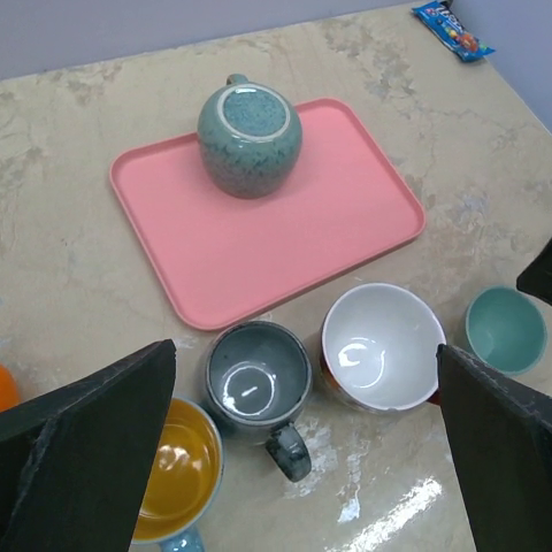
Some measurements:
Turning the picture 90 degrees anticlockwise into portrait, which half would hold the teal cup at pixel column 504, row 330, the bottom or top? top
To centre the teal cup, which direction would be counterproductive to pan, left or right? left
